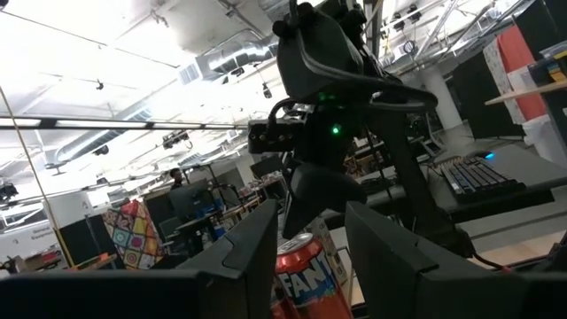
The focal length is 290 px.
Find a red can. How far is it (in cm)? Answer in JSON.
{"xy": [304, 273], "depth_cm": 32.1}
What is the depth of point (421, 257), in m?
0.063
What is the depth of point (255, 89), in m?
4.958
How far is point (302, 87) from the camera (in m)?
0.229
